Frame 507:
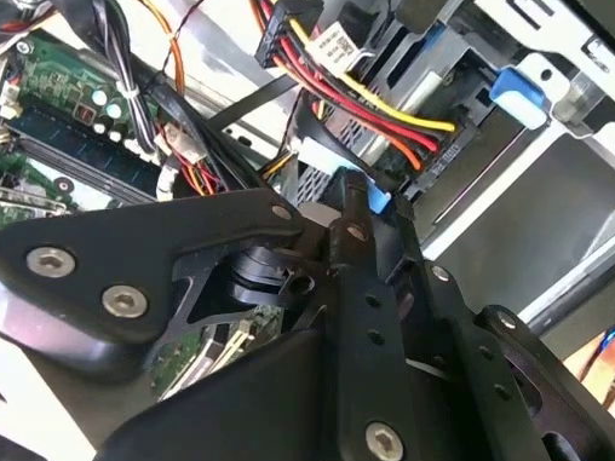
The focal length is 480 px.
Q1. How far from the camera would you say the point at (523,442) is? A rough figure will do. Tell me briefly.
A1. The point at (523,442) sits about 7 cm away.

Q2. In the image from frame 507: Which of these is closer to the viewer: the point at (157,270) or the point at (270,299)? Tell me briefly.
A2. Going with the point at (157,270).

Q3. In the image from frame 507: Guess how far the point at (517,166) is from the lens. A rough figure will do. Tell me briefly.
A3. Roughly 15 cm from the viewpoint.

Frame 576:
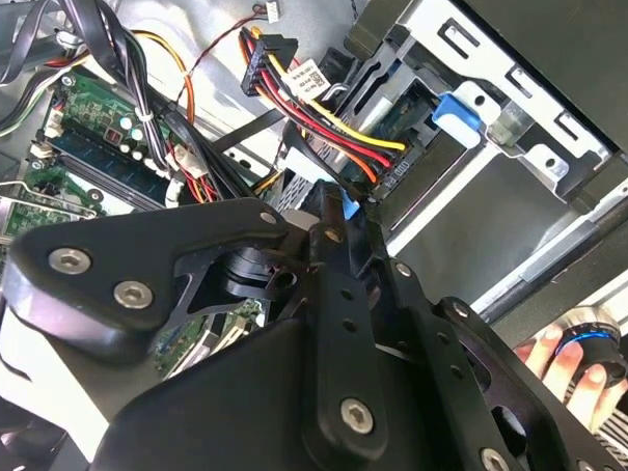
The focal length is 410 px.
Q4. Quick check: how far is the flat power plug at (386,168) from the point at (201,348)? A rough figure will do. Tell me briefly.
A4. ~21 cm

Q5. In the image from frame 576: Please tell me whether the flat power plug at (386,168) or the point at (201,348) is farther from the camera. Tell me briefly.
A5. The point at (201,348) is further.

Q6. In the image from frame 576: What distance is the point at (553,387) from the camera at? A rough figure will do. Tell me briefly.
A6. Around 36 cm.

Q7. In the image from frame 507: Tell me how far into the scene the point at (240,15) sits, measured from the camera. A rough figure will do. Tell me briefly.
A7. Around 27 cm.

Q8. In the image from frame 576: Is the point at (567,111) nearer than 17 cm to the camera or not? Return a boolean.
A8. True

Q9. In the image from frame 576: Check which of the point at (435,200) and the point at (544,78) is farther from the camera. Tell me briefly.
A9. My answer is the point at (435,200).

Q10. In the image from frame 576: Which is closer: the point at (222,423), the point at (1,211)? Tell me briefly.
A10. the point at (222,423)

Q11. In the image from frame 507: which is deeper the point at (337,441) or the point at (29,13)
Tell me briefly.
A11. The point at (29,13) is farther.

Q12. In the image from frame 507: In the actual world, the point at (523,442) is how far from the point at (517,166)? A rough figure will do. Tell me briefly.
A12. They're about 10 cm apart.

